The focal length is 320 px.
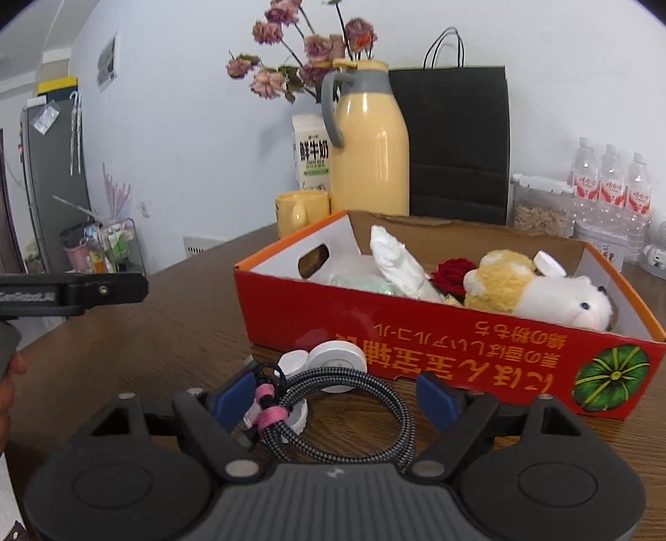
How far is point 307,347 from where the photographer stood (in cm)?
23.7

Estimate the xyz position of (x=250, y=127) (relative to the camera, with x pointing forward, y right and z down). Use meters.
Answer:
(0.904, -0.258, -0.454)

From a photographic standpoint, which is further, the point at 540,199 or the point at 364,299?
the point at 540,199

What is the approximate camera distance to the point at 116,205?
5.445 ft

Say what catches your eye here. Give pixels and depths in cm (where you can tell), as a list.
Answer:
- coiled braided cable (357, 406)
- plush toy (536, 286): 19.1 cm
- red cardboard box (421, 334): 18.8 cm

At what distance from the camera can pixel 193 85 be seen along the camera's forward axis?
969 millimetres

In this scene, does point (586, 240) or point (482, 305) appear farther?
point (586, 240)

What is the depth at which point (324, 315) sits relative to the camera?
21.5 cm

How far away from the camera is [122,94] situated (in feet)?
4.17

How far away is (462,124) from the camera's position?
496 millimetres

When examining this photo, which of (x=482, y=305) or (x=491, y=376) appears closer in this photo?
(x=491, y=376)

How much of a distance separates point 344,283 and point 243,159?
86.6 cm

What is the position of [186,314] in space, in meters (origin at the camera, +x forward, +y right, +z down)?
(0.326, -0.164, 0.047)

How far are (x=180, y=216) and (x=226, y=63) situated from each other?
0.69 meters

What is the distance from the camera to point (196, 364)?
0.801 ft

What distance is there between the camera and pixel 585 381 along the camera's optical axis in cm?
14.6

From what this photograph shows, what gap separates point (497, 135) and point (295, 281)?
46.6 cm

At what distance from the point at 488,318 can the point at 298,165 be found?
21.29 inches
